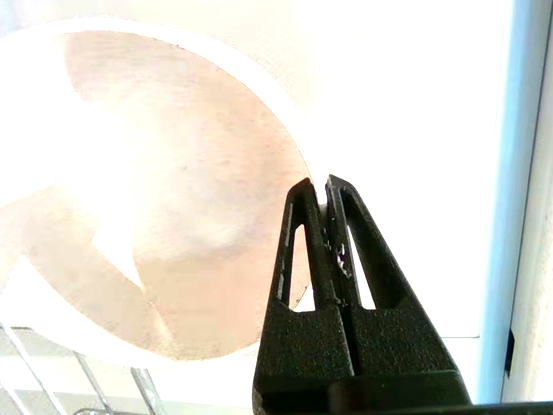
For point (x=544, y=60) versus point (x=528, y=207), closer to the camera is point (x=544, y=60).
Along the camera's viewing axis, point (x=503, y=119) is 19.5 centimeters out.
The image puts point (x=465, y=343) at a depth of 27.2 centimeters.
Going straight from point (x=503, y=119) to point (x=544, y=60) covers 3.1 centimeters.
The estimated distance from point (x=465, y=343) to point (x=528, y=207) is 11.5 centimeters.
